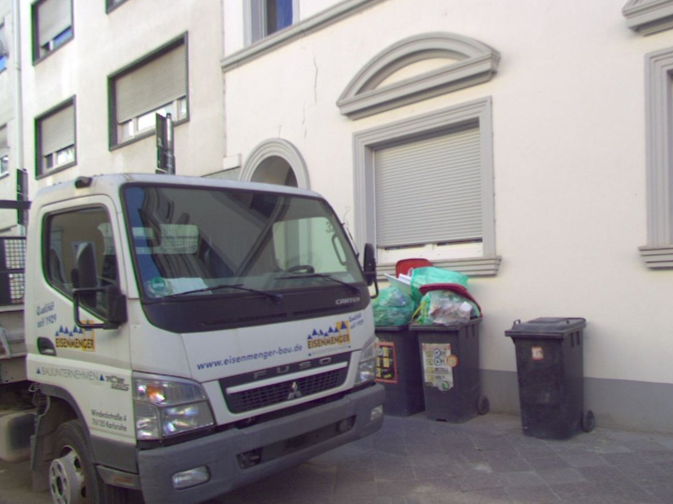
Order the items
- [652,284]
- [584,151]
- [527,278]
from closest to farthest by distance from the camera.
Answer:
[652,284] → [584,151] → [527,278]

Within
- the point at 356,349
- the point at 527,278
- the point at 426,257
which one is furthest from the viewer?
the point at 426,257

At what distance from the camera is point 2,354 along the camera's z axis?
4.64 m

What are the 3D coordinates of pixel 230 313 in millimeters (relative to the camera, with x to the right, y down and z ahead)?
(-596, 343, 3600)

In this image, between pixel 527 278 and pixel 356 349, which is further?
pixel 527 278

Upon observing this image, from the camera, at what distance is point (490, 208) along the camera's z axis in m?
6.53

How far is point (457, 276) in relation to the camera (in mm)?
6594

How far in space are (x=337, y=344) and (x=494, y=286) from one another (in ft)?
9.37

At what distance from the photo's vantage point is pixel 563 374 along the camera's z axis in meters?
5.18

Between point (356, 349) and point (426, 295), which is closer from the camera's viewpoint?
point (356, 349)

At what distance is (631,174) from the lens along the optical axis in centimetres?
540

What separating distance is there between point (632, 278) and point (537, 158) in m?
1.53

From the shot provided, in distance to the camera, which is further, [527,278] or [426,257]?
[426,257]

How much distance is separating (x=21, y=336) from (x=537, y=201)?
4649mm

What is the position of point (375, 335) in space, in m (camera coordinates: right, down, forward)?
(0.29, 0.60, 4.50)

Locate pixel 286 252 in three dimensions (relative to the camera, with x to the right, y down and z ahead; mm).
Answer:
(-324, 1, 4142)

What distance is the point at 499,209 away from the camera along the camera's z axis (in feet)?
21.1

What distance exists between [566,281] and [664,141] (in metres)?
1.51

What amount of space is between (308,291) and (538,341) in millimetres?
2334

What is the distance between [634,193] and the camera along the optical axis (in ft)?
17.6

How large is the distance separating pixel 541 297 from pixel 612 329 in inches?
31.1

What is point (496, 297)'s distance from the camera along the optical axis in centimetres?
643

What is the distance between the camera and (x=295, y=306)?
395 cm
